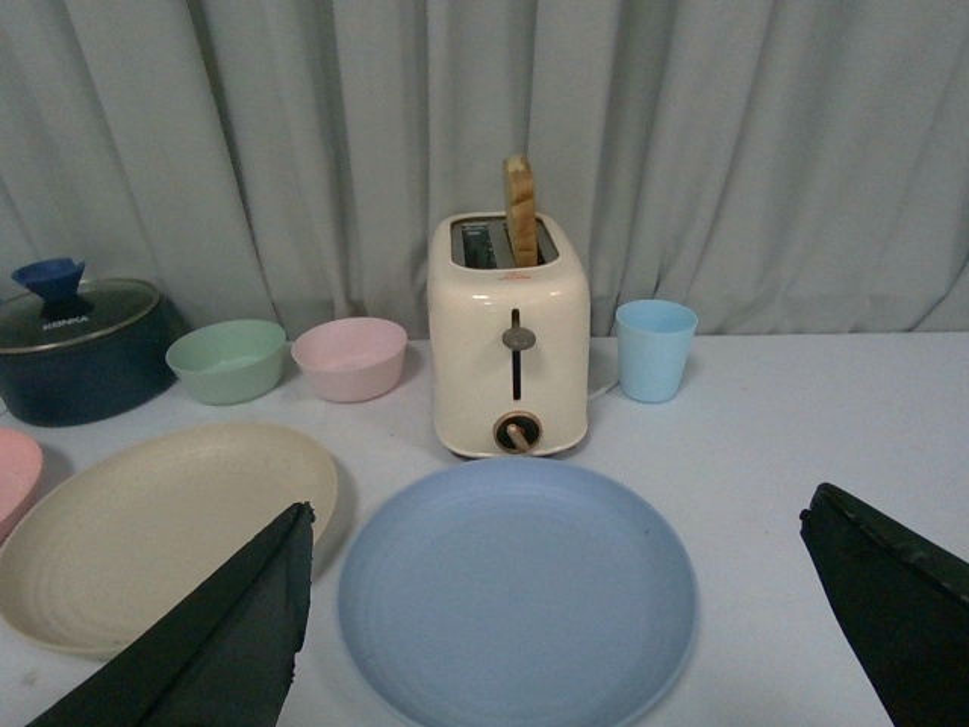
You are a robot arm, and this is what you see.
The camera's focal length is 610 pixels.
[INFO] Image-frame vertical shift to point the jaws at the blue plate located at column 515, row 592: Down.
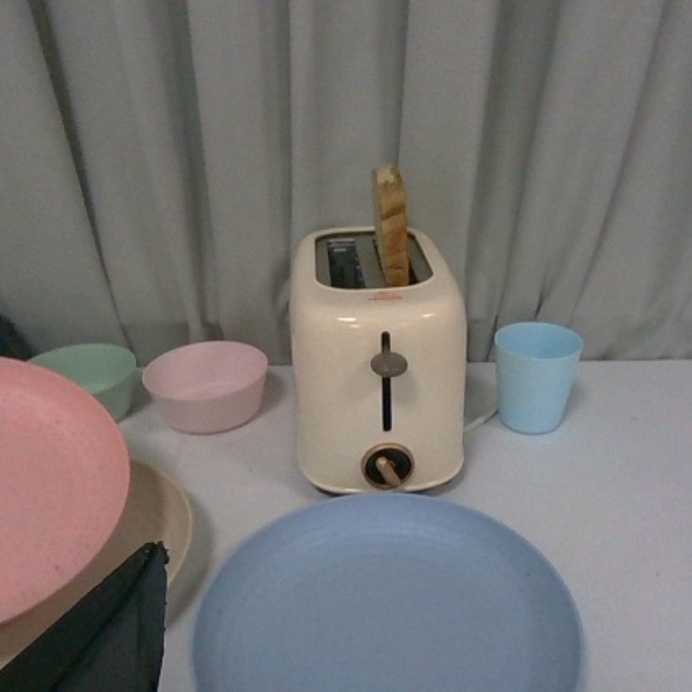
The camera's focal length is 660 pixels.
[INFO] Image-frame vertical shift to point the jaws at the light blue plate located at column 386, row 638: Down.
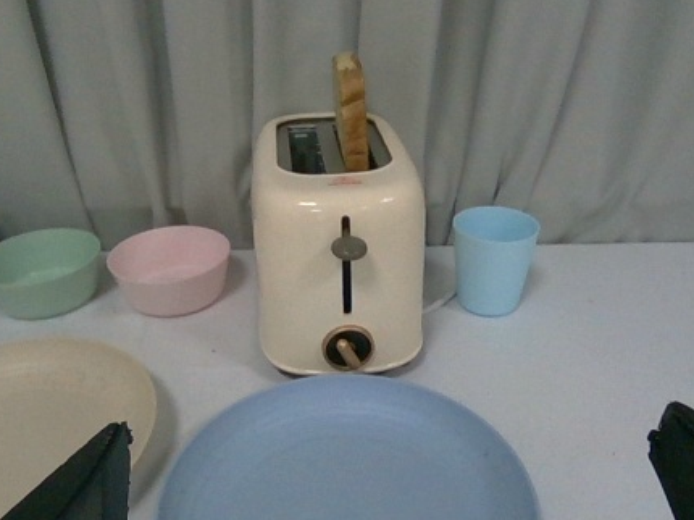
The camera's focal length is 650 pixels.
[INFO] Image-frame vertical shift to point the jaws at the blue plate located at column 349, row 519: Down.
